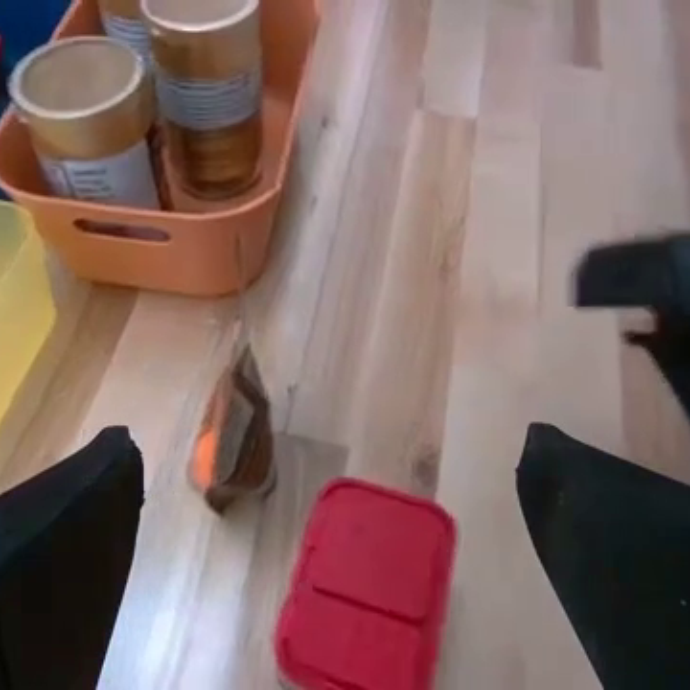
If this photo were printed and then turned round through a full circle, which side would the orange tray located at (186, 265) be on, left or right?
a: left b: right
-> a
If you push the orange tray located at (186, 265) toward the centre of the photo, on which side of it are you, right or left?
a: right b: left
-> b
